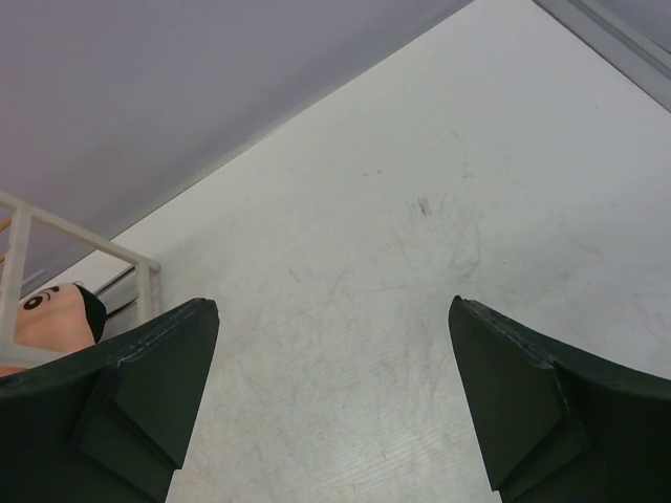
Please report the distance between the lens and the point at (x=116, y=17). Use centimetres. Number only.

46.9

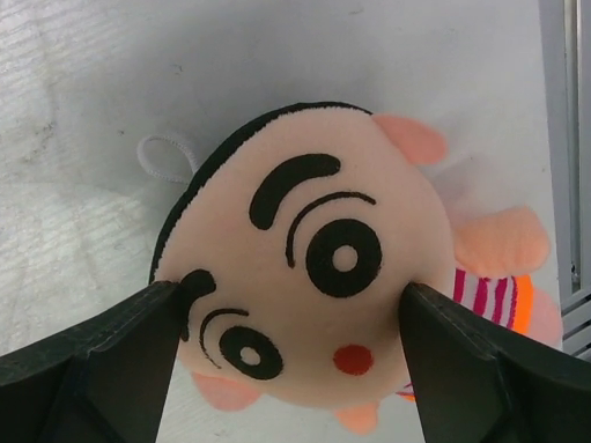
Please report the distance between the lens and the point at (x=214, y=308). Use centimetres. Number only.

13.6

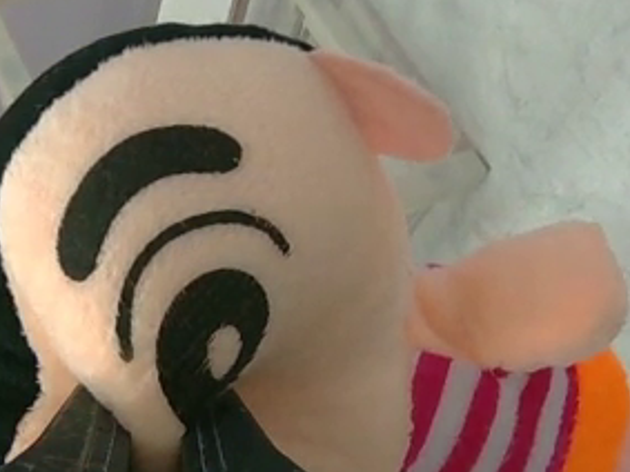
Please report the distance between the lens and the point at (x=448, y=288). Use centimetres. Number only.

17.2

